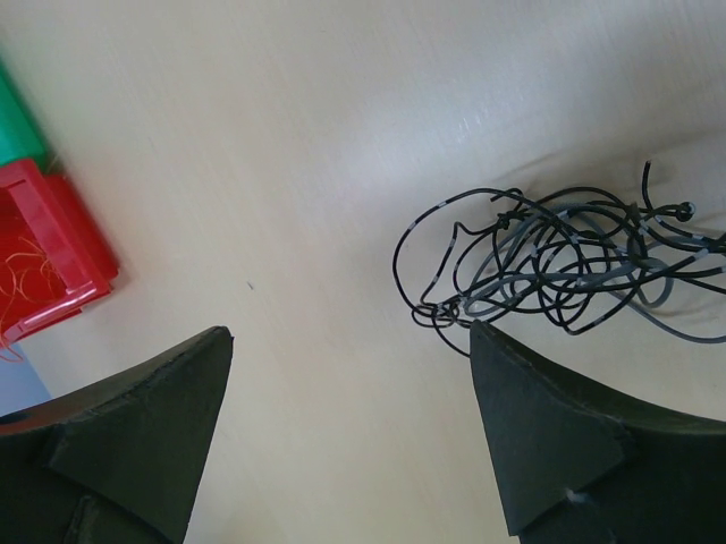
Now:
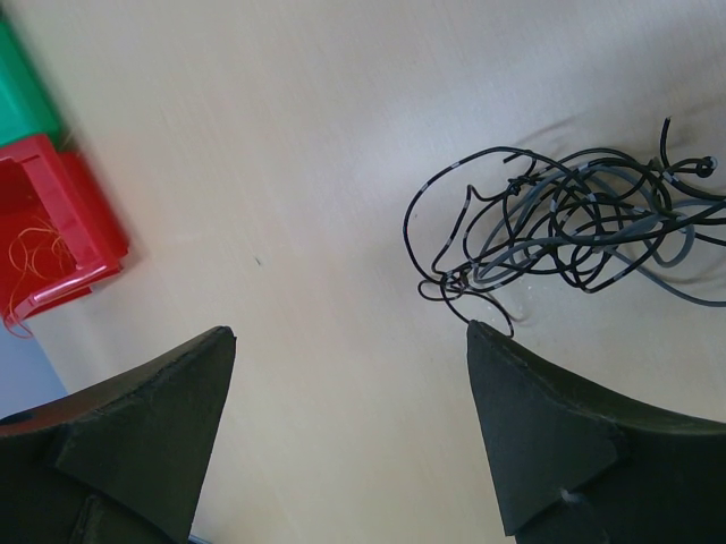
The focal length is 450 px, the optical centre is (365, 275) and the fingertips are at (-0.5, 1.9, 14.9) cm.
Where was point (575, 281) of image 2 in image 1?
[559, 320]
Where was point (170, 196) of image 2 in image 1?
[159, 219]
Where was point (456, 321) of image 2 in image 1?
[447, 348]
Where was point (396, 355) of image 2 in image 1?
[389, 378]
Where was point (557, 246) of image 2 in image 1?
[543, 283]
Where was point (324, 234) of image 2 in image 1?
[315, 261]
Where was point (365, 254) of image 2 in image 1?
[356, 284]
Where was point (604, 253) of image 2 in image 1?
[587, 293]
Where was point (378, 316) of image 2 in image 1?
[370, 342]
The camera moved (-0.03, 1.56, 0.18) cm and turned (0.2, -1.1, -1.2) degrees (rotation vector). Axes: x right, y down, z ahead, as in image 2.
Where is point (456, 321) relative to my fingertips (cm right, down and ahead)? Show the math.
Same point in image 1: (447, 348)
Lens distortion: small
Without the rotation = (447, 348) rotated by (-0.2, 1.1, 1.2) degrees = (454, 352)
Disparity in y = 352 - 321 = 31 px
Pixels from centre = 352 - 275 = 77 px
Depth = (focal length * move down - pixels from centre * move ahead) / disparity = (450 * 1.56 - 77 * 0.18) / 31 = (702 - 13.86) / 31 = 688.14 / 31 = 22.2 cm
Right of the camera = (x - centre x) * depth / focal length = (456 - 365) * 22.2 / 450 = 4.5 cm
Down from the camera = (y - centre y) * depth / focal length = (321 - 275) * 22.2 / 450 = 2.3 cm
From the fingertips = (right, down, depth) - fingertips = (4.5, 2.3, 22.2) - (-0.5, 1.9, 14.9) = (5.0, 0.4, 7.3) cm
Would the fingertips close on that exact spot? no
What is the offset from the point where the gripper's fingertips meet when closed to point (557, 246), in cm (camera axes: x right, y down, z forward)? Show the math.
Same point in image 1: (543, 283)
Lens distortion: small
Without the rotation = (543, 283) rotated by (-0.2, 1.1, 1.2) degrees = (553, 288)
Disparity in y = 288 - 246 = 42 px
Pixels from centre = 288 - 275 = 13 px
Depth = (focal length * move down - pixels from centre * move ahead) / disparity = (450 * 1.56 - 13 * 0.18) / 42 = (702 - 2.34) / 42 = 699.66 / 42 = 16.7 cm
Right of the camera = (x - centre x) * depth / focal length = (557 - 365) * 16.7 / 450 = 7.1 cm
Down from the camera = (y - centre y) * depth / focal length = (246 - 275) * 16.7 / 450 = -1.1 cm
From the fingertips = (right, down, depth) - fingertips = (7.1, -1.1, 16.7) - (-0.5, 1.9, 14.9) = (7.6, -3.0, 1.8) cm
Would the fingertips close on that exact spot? no
